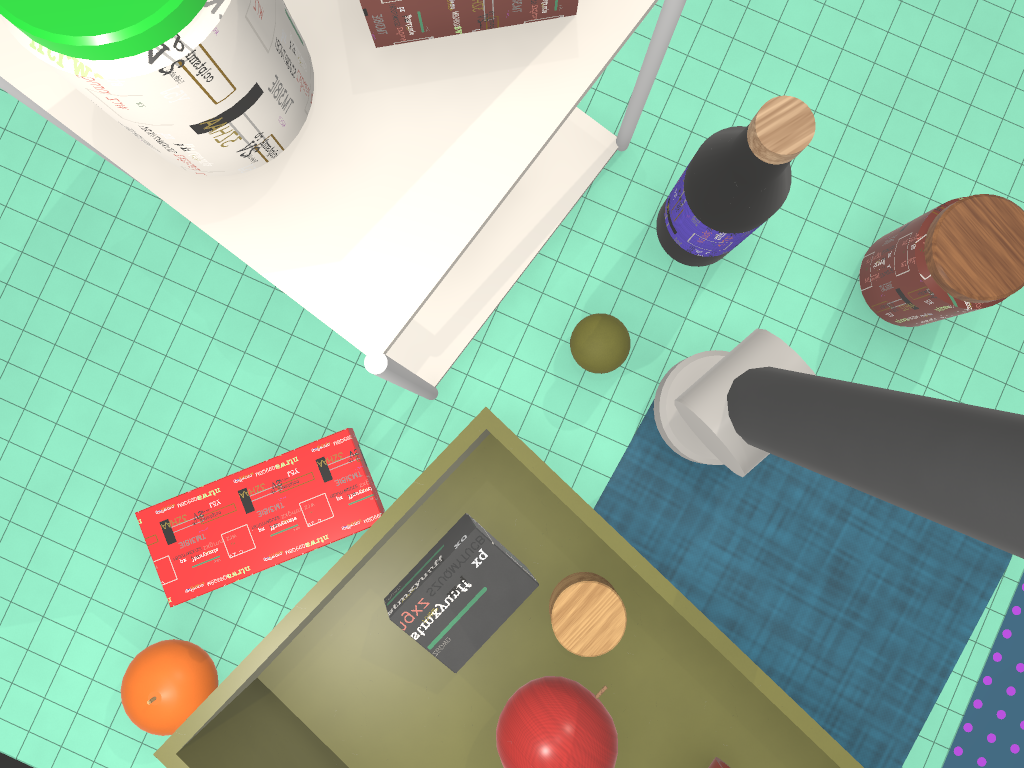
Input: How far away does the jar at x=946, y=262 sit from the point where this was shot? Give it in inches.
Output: 23.1 inches
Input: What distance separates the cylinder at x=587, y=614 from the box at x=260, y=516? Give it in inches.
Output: 9.3 inches
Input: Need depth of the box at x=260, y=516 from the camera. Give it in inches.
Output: 26.7 inches
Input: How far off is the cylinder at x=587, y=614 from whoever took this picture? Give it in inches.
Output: 25.4 inches
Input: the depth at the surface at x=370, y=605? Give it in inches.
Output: 27.2 inches
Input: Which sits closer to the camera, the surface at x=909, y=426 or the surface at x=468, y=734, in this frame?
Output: The surface at x=909, y=426
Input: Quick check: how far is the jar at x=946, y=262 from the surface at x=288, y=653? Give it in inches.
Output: 20.1 inches
